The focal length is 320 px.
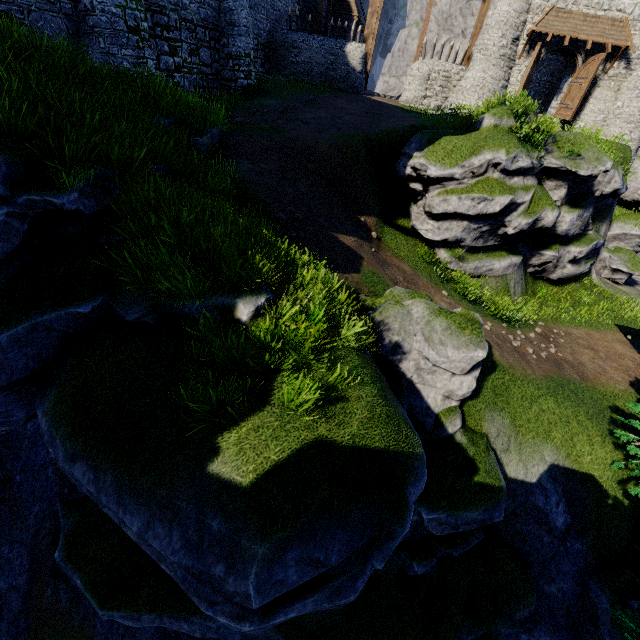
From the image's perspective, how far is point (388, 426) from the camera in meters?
5.56

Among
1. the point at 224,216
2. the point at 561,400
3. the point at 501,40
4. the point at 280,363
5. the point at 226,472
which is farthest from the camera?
the point at 501,40

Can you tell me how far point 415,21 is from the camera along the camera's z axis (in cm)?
6488

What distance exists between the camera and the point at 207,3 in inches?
681

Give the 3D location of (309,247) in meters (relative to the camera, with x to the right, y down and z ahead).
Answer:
(-0.33, -2.30, 10.13)

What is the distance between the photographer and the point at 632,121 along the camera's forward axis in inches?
810

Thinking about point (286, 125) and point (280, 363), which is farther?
point (286, 125)

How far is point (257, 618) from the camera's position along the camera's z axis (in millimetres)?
3959

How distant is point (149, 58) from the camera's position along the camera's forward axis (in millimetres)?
12625

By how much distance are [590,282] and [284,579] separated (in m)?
26.3

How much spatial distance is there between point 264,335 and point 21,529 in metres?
10.0

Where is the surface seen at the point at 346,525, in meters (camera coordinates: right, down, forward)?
(0.36, 2.79, 4.35)

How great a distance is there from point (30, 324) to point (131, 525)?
11.6 feet

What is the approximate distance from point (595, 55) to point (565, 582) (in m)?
27.8

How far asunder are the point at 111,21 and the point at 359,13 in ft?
109

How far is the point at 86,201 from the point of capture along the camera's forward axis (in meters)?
6.14

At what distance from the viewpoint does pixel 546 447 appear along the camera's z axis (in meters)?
10.5

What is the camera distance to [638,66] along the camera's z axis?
1983cm

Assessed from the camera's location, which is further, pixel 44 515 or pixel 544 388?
pixel 544 388

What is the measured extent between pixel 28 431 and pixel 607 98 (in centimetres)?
3476

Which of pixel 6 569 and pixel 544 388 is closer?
pixel 6 569

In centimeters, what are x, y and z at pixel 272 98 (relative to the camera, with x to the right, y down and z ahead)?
(-291, -1357, 1961)

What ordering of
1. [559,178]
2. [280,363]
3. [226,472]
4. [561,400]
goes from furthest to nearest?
[559,178] → [561,400] → [280,363] → [226,472]
